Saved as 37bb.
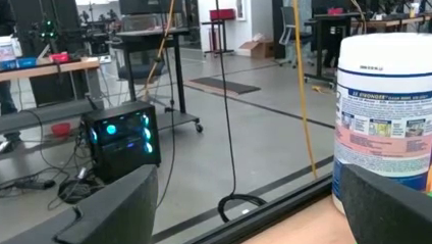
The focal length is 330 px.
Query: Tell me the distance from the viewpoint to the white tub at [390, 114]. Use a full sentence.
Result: The camera is separated from the white tub at [390, 114] by 31 cm.
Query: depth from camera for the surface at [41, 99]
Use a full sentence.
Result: Along the camera's viewing axis, the surface at [41, 99] is 218 cm out.
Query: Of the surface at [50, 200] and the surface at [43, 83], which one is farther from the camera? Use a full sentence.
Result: Comparing the surface at [43, 83] with the surface at [50, 200], the object at greater depth is the surface at [43, 83].
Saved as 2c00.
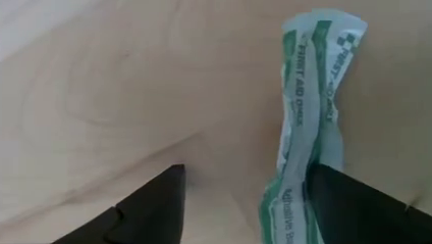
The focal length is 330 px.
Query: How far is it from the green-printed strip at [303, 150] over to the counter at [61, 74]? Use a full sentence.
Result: Going straight from the green-printed strip at [303, 150] to the counter at [61, 74] covers 7 cm.
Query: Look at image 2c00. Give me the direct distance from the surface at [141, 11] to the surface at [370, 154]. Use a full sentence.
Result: In the real scene, the surface at [141, 11] and the surface at [370, 154] are separated by 8 cm, point to point.
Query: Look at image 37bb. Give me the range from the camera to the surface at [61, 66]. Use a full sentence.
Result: By my estimate, the surface at [61, 66] is 153 cm from the camera.
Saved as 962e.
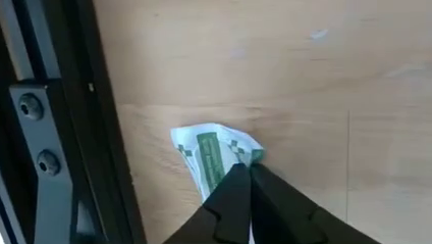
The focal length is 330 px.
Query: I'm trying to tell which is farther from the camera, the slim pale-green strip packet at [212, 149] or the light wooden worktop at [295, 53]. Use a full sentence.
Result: Between the slim pale-green strip packet at [212, 149] and the light wooden worktop at [295, 53], the greater distance from the camera belongs to the slim pale-green strip packet.
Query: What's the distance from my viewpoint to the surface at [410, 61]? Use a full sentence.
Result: Looking through the camera, the surface at [410, 61] is about 8 cm away.
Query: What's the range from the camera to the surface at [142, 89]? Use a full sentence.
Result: From where the picture was taken, the surface at [142, 89] is about 11 cm away.
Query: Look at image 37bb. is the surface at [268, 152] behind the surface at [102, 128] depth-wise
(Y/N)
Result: Y.
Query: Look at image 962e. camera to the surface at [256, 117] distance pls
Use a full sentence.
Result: Measured from the camera, the surface at [256, 117] is 10 cm away.
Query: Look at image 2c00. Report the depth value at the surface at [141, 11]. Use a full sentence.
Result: The surface at [141, 11] appears at a camera distance of 9 cm.
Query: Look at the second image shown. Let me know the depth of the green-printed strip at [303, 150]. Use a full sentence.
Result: The green-printed strip at [303, 150] lies at roughly 10 cm from the camera.
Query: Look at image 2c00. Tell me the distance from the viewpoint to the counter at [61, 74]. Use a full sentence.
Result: The z-distance from the camera to the counter at [61, 74] is 10 cm.
